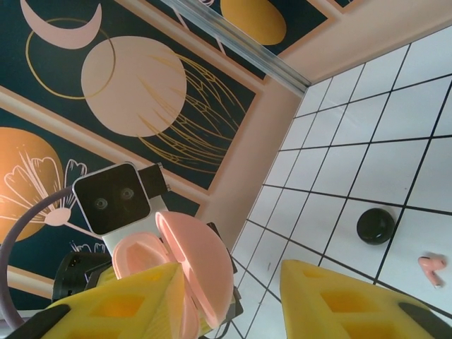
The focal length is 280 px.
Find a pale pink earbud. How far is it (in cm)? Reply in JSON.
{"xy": [431, 265], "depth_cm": 28.7}
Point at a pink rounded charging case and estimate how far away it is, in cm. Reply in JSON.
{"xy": [198, 264], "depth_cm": 10.5}
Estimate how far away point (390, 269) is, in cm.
33.1
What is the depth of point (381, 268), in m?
0.341
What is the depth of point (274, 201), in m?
0.645
